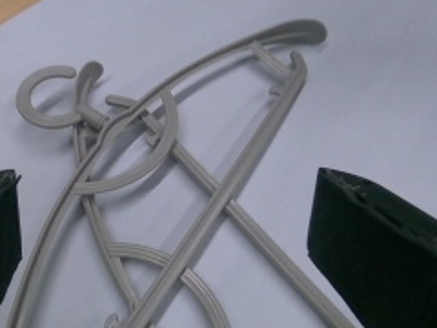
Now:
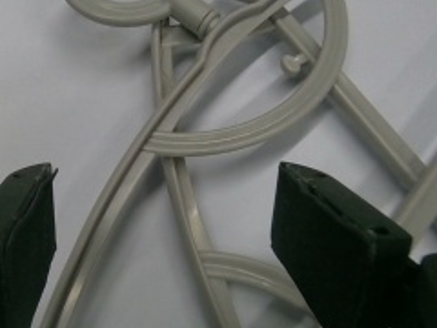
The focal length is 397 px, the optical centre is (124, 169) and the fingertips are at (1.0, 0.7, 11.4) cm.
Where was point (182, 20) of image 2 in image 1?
[89, 123]
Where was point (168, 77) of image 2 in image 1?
[83, 153]
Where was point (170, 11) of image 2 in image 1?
[81, 119]
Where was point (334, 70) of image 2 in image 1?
[171, 138]
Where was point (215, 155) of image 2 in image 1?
[112, 192]
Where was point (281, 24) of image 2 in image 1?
[144, 119]
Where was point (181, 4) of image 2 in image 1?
[87, 115]
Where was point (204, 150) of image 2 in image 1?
[106, 188]
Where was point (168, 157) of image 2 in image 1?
[85, 196]
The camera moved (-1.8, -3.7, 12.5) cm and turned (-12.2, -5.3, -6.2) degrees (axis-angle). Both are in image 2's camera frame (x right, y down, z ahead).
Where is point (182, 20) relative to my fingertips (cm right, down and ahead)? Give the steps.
Same point in image 1: (89, 123)
Lens distortion: small
With the camera's turn undone = (89, 123) rotated by (12.2, 5.3, 6.2) degrees = (135, 32)
Shift in x = 135 - 182 = -47 px
Pixels from centre = 135 - 124 = 11 px
Depth = (focal length * move right - pixels from centre * move ahead) / shift = (397 * (-1.8) - 11 * 12.5) / (-47) = (-714.6 - 137.5) / (-47) = -852.1 / (-47) = 18.1 cm
Right of the camera = (x - centre x) * depth / focal length = (182 - 124) * 18.1 / 397 = 2.6 cm
Down from the camera = (y - centre y) * depth / focal length = (20 - 169) * 18.1 / 397 = -6.8 cm
From the fingertips = (right, down, depth) - fingertips = (2.6, -6.8, 18.1) - (1.0, 0.7, 11.4) = (1.6, -7.5, 6.7) cm
Would the fingertips close on that exact spot? no
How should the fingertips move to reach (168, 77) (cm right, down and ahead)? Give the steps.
Same point in image 1: (83, 153)
Lens distortion: small
With the camera's turn undone = (83, 153) rotated by (12.2, 5.3, 6.2) degrees = (126, 64)
Shift in x = 126 - 168 = -42 px
Pixels from centre = 126 - 124 = 2 px
Depth = (focal length * move right - pixels from centre * move ahead) / shift = (397 * (-1.8) - 2 * 12.5) / (-42) = (-714.6 - 25) / (-42) = -739.6 / (-42) = 17.6 cm
Right of the camera = (x - centre x) * depth / focal length = (168 - 124) * 17.6 / 397 = 2.0 cm
Down from the camera = (y - centre y) * depth / focal length = (77 - 169) * 17.6 / 397 = -4.1 cm
From the fingertips = (right, down, depth) - fingertips = (2.0, -4.1, 17.6) - (1.0, 0.7, 11.4) = (1.0, -4.8, 6.2) cm
Would the fingertips close on that exact spot? no
